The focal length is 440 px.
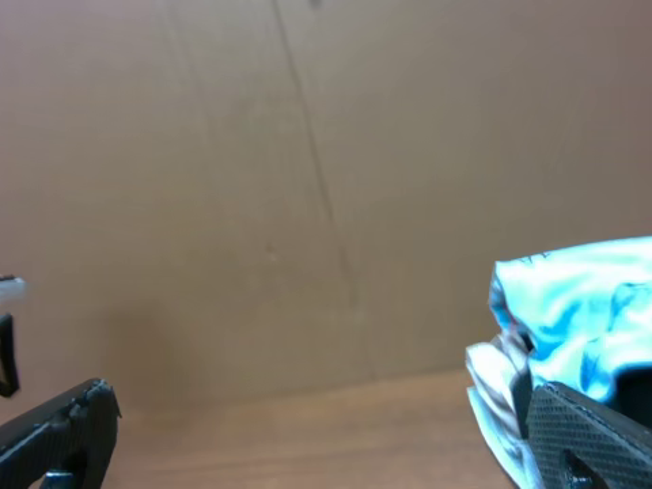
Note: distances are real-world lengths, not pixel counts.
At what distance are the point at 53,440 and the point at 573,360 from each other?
0.348 metres

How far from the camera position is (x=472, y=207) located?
55.6 cm

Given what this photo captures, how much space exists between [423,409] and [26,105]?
27.60 inches

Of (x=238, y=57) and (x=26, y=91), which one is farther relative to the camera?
(x=26, y=91)

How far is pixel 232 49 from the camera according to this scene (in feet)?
1.824

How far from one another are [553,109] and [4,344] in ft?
2.075

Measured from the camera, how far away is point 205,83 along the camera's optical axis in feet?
1.887

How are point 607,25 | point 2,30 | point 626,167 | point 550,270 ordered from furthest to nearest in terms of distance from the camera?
point 2,30 > point 626,167 > point 607,25 > point 550,270

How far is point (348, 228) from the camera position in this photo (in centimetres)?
59.5

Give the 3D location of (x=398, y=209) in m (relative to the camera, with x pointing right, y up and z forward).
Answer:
(0.094, 0.045, 0.575)

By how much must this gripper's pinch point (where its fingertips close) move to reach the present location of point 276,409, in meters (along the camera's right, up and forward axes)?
(-0.072, -0.209, 0.554)

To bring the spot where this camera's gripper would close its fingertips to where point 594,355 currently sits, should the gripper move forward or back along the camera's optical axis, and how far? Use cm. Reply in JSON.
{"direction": "forward", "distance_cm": 22.0}

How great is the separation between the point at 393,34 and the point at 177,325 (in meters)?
0.520

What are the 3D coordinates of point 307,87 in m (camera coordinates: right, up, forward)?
(-0.023, 0.197, 0.552)

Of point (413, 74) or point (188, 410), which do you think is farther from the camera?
point (188, 410)

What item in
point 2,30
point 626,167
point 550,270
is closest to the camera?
point 550,270

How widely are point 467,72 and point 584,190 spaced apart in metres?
0.199

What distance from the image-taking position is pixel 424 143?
54.4cm

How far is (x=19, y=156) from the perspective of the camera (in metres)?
0.665

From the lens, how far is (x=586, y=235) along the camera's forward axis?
0.540 meters

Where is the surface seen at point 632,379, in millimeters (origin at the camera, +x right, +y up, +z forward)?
(215, -95, 308)

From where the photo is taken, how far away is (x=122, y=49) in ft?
1.919

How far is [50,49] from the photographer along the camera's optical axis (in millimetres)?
605

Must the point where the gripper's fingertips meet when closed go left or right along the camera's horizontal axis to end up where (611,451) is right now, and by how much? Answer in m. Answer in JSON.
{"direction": "right", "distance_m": 0.047}

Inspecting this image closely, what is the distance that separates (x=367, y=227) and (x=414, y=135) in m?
0.133

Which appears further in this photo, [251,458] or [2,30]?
[2,30]

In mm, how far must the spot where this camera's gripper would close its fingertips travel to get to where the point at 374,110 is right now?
496
